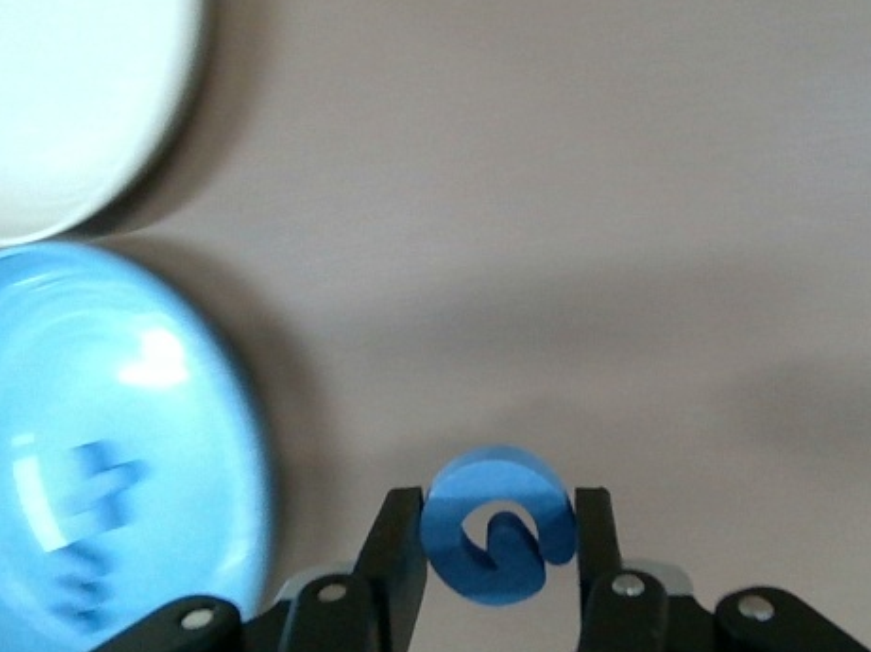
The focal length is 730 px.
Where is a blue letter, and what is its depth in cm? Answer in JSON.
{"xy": [497, 530], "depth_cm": 14.5}
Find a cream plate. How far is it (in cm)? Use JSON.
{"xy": [51, 12], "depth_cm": 30.5}
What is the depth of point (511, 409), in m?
0.263
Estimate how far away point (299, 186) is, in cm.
28.1
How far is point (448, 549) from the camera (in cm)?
14.4
